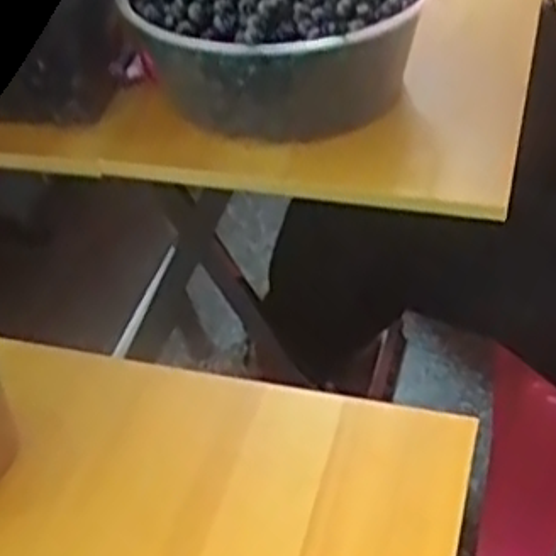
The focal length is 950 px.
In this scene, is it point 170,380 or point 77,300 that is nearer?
point 170,380

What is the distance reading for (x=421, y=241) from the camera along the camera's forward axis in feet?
2.664

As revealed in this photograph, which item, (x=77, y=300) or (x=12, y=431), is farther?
(x=77, y=300)

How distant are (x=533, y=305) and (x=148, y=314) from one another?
731 millimetres

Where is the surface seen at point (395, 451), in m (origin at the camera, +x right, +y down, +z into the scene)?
(0.062, 0.091, 0.492)

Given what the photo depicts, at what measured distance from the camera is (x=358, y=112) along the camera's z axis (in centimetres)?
76.0

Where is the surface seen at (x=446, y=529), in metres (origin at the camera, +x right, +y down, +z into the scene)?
(0.083, 0.124, 0.458)

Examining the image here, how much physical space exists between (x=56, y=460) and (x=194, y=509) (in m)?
0.083

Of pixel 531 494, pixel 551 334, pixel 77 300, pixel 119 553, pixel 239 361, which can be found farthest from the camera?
pixel 77 300

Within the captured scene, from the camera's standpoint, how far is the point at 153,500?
480 mm

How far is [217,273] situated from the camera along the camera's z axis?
100.4cm

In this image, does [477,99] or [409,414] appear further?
[477,99]

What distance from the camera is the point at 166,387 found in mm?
536

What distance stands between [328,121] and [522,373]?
0.896ft

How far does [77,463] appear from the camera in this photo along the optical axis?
50.0 cm

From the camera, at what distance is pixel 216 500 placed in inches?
18.74

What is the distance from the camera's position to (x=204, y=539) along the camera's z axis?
462 millimetres

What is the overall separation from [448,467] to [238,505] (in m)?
0.111

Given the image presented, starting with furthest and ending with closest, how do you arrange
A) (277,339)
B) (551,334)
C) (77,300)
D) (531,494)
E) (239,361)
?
(77,300)
(239,361)
(277,339)
(531,494)
(551,334)

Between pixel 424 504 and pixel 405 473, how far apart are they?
19 mm

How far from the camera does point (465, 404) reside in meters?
1.247

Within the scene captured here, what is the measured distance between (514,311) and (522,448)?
144 millimetres

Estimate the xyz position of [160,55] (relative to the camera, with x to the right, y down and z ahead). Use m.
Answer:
(-0.086, -0.162, 0.715)
